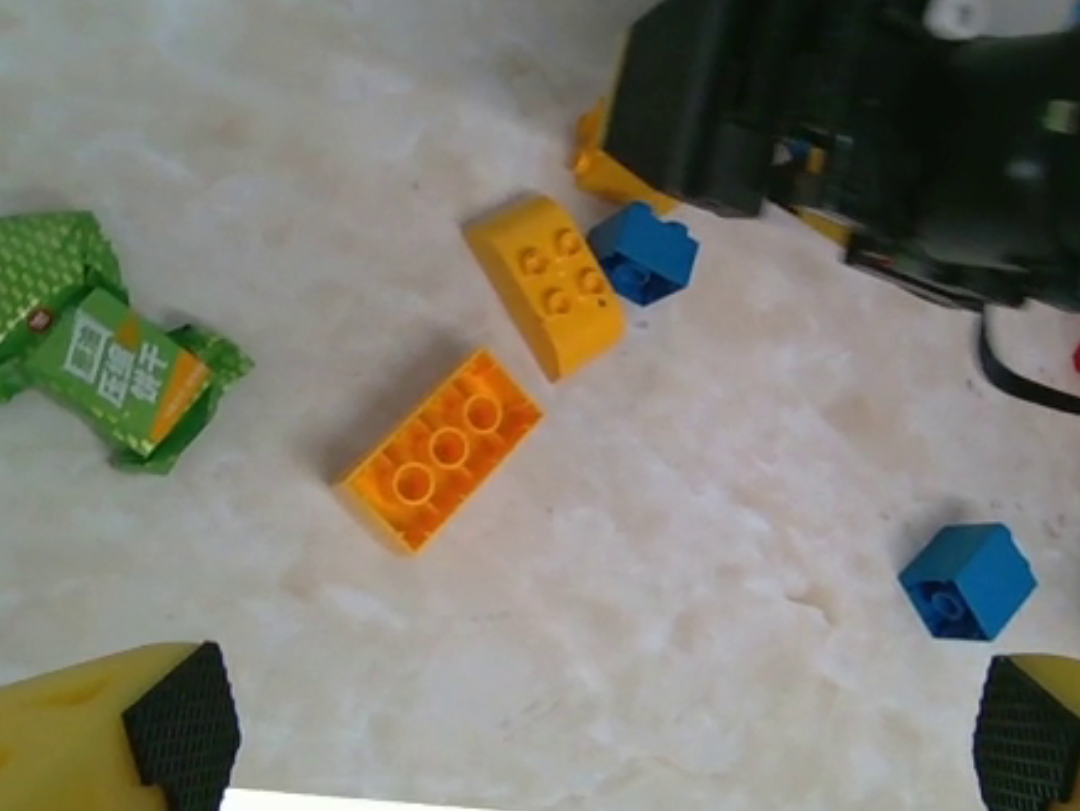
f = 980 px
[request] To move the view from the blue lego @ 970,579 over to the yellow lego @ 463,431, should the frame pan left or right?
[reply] left
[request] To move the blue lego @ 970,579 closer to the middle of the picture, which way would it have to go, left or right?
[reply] left
